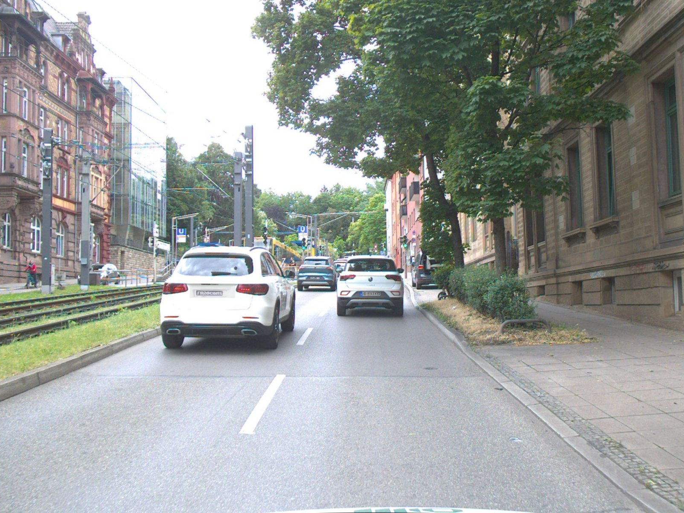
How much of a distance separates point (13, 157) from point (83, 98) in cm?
1568

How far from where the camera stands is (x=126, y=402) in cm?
742

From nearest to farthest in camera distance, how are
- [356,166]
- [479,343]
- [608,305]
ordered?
[479,343], [608,305], [356,166]

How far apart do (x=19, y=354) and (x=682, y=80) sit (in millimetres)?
11107

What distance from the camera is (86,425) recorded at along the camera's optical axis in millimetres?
6500

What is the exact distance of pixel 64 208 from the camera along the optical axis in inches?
2174

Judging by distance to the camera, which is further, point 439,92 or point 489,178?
point 439,92

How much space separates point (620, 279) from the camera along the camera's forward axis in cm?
1456

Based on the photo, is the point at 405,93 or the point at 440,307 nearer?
the point at 405,93

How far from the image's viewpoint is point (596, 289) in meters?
16.1

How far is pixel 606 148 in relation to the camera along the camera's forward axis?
52.2 feet

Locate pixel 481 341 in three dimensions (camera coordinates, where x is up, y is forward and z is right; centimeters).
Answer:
(-136, 1146, 233)

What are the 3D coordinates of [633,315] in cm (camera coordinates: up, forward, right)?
(-113, 1371, 590)

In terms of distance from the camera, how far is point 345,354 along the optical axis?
1093cm

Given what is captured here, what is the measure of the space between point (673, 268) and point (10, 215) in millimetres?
45527

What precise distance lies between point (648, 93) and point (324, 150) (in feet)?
29.8

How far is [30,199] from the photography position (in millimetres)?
48590

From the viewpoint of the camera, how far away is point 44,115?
174 feet

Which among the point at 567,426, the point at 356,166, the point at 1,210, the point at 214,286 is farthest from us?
the point at 1,210

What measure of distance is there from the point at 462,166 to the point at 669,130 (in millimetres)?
3968

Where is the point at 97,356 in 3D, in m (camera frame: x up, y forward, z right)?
(-1.36, 10.06, -3.50)

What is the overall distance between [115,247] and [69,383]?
208 ft
